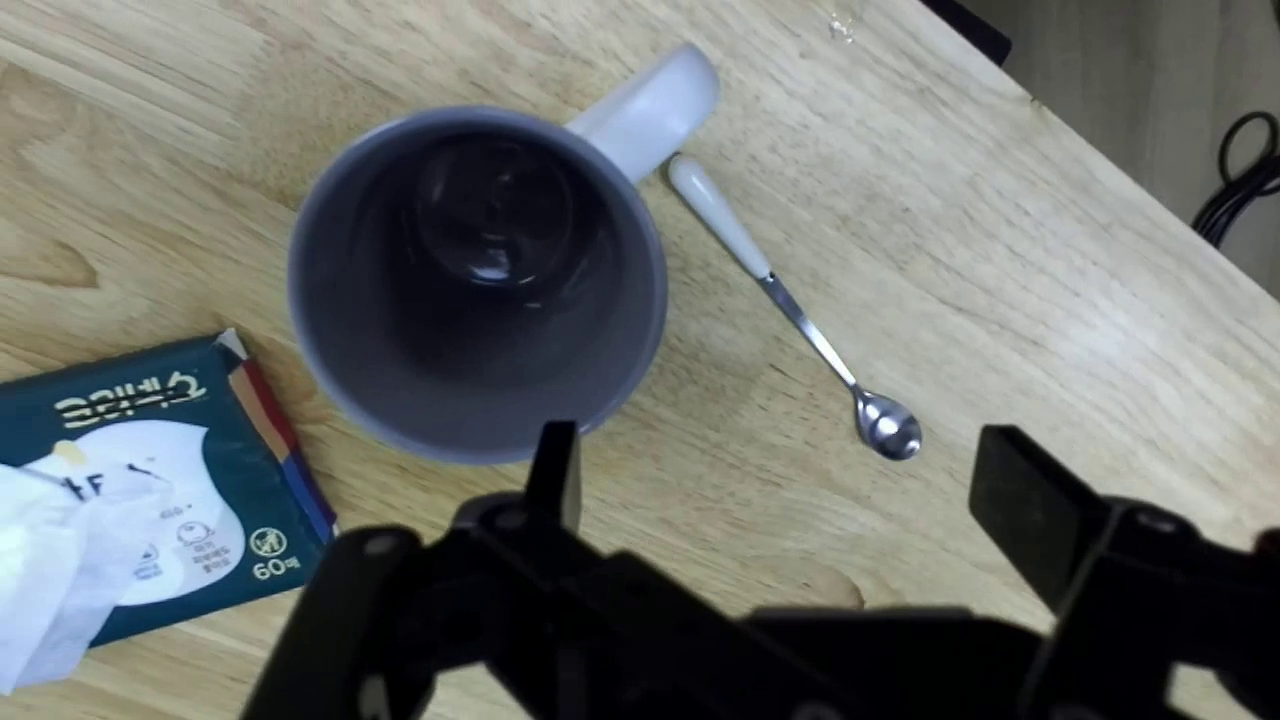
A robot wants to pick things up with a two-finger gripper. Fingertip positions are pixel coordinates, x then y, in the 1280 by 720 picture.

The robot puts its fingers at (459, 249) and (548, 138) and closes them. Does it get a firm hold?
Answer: No

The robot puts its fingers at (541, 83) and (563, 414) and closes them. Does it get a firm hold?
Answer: Yes

